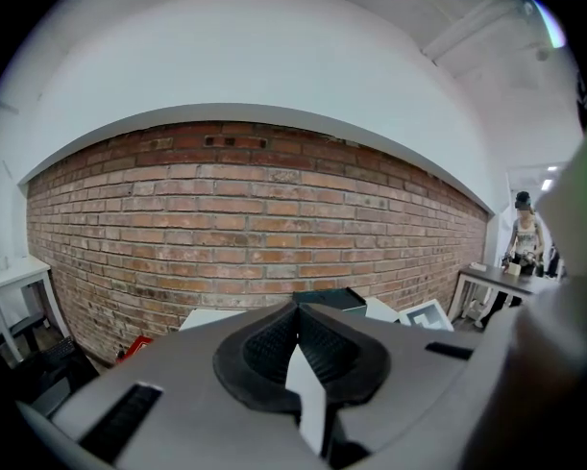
Q1. Check whether the distance from the camera to the spot at 373,304 exceeds 1000mm. Answer yes or no.
A1. No

Q2. please estimate depth for the spot at 195,140
A2. 427mm

Q3. How far does the spot at 257,183 lie from the point of view of this shot?
A3. 493mm

Q4. nearer the camera? the spot at 317,272 or the spot at 243,199
A4. The spot at 243,199

Q5. By what amount is the spot at 307,219 deeper than the spot at 211,332?
A5. 479mm

Q6. Please estimate how far the spot at 257,183 lies from the spot at 211,332.
A6. 498mm

